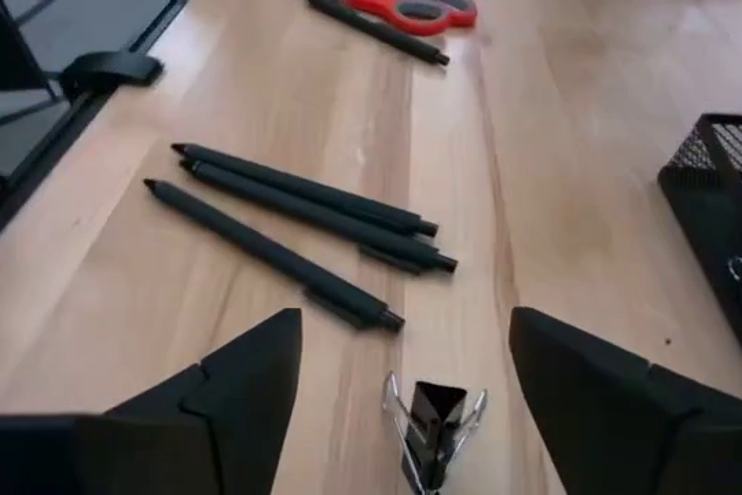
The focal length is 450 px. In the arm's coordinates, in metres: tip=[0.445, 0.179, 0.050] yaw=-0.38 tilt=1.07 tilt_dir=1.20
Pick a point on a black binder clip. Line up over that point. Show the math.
Black binder clip: at (436, 418)
Where the gripper would land: (394, 409)
Gap right in the picture ~ 0.009 m
Gap up in the picture ~ -0.014 m
Picture right, in the arm's axes = (cos(yaw), sin(yaw)) = (cos(-0.38), sin(-0.38)) = (0.929, -0.371)
Picture up, in the arm's axes = (-sin(yaw), cos(yaw)) = (0.371, 0.929)
Move = gap right * picture right + gap up * picture up = 0.009 * (0.929, -0.371) + (-0.014) * (0.371, 0.929) = (0.003, -0.016) m
Target = tip + move = (0.445, 0.179) + (0.003, -0.016) = (0.448, 0.163) m
Length of the move = sqrt(0.003**2 + (-0.016)**2) = 0.016 m
Lined up to begin with (within 0.02 m)? 0.016 < 0.02, so yes
